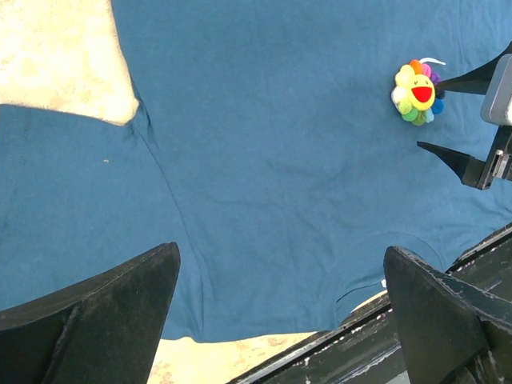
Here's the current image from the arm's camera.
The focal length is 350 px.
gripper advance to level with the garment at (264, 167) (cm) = 16.8
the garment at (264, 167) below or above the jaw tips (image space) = above
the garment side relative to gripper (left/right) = left
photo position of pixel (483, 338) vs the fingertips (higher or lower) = lower
